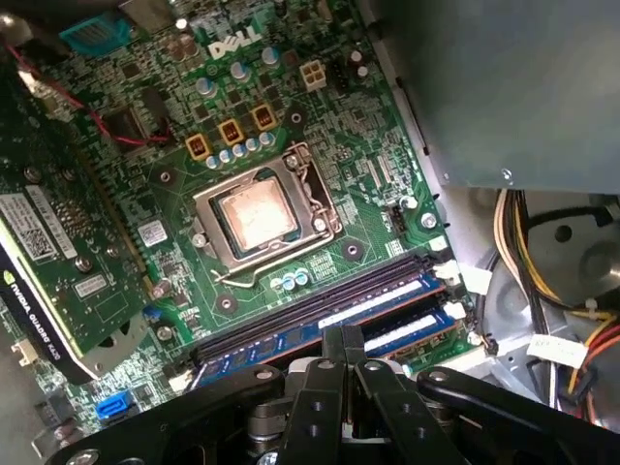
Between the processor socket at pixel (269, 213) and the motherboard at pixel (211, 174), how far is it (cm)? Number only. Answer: 3.7
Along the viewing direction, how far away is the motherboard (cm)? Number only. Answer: 20.0
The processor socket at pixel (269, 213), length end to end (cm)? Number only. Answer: 7.2
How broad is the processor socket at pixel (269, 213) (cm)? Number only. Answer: 5.1
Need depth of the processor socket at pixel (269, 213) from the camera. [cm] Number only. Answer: 19.8
